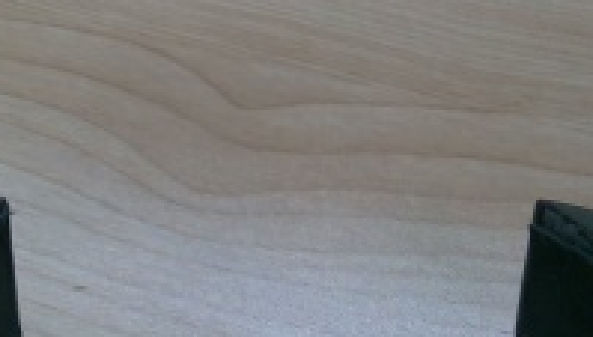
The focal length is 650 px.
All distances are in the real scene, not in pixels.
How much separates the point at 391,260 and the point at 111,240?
5.9cm

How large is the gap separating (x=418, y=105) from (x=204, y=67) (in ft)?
0.173

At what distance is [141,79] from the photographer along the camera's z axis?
15.8cm

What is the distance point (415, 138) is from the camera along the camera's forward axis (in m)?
0.155

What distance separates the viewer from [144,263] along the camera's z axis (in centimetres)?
13.3

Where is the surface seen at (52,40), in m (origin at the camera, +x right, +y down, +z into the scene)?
(-0.063, -0.033, 0.162)

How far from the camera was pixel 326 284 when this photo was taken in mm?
134

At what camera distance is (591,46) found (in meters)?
0.174

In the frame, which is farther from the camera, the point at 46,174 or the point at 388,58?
the point at 388,58

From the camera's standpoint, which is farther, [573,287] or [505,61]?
[505,61]

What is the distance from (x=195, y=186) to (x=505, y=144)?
0.072m

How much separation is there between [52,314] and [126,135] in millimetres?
45

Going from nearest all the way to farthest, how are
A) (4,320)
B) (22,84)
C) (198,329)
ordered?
(4,320)
(198,329)
(22,84)

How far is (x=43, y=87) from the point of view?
6.08 inches

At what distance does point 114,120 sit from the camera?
0.151m

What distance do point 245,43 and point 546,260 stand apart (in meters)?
0.100

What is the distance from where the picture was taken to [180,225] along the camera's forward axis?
0.454 feet

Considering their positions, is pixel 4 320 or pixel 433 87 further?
pixel 433 87

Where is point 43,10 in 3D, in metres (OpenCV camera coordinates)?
(-0.068, -0.042, 0.167)

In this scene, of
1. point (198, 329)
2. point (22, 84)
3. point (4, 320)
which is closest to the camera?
point (4, 320)

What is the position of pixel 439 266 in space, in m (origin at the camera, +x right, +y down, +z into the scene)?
(0.029, 0.021, 0.139)

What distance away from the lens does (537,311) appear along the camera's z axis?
0.092 meters
